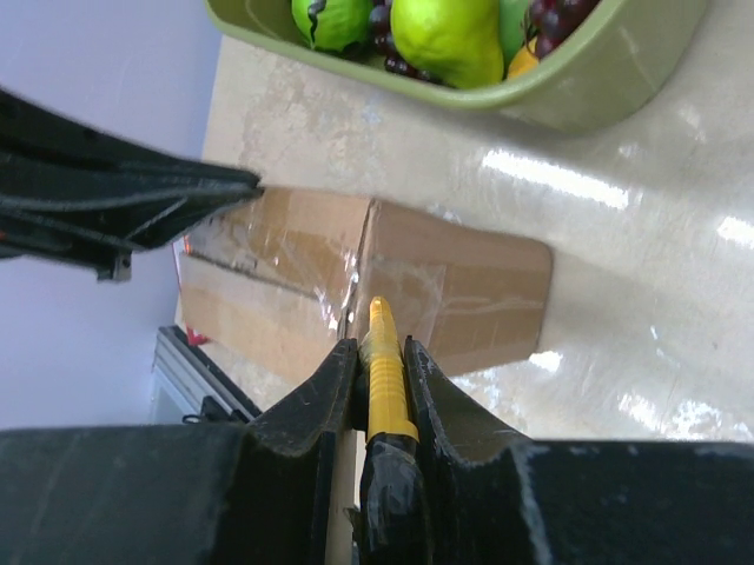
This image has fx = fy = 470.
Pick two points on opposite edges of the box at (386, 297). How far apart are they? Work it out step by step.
Physical size: about 26.7 cm
Edges: (181, 272), (542, 316)
Size in pixels = sqrt((542 - 181)^2 + (316 - 272)^2) = 364 px
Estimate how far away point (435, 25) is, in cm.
28.2
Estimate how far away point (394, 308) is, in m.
0.227
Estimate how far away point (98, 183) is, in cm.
21.8
